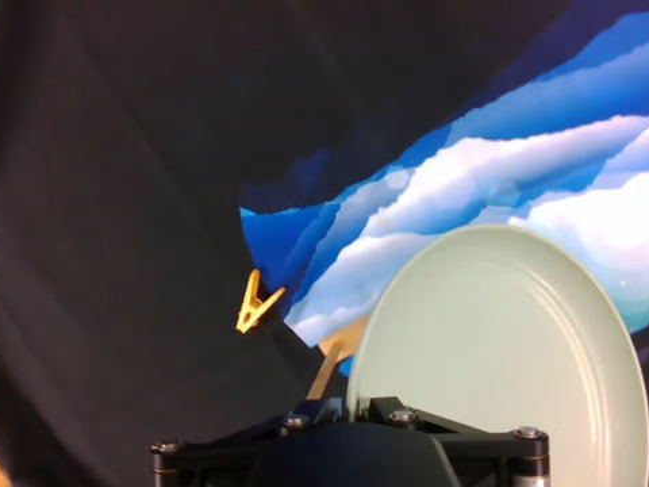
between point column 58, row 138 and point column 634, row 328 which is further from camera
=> point column 58, row 138
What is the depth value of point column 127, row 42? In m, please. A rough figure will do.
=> ~0.49 meters
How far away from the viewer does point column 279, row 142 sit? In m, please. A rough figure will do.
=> ~0.48 meters
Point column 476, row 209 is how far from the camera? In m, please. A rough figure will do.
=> ~0.46 meters
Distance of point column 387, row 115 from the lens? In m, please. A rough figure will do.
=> ~0.45 meters
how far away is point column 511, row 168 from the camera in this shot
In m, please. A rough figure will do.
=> ~0.44 meters
